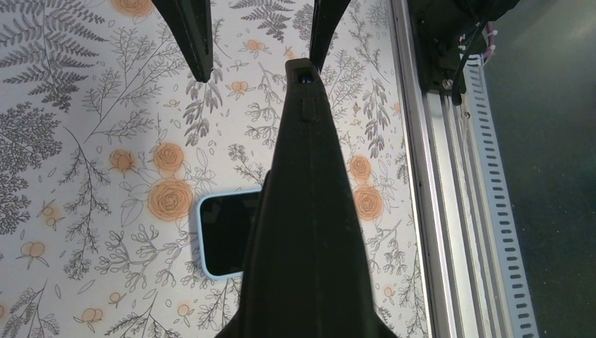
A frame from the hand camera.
Report the depth value at the surface at x=20, y=52. Tell me briefly.
=> About 27.0 cm.
Judging by depth only, is the surface at x=458, y=191 nearer to the viewer than the surface at x=90, y=144? True or false?
=> False.
how far past the surface at x=57, y=140 is the surface at x=429, y=13, depth-wise
Tell me briefly.
=> Around 14.8 cm deeper.
Which is more close to camera, the surface at x=133, y=175 or the surface at x=398, y=25? Tell me briefly.
=> The closer one is the surface at x=133, y=175.
I'm wondering how far the surface at x=57, y=140 is from the surface at x=429, y=13. Tell me briefly.
=> Looks like 45.4 cm.
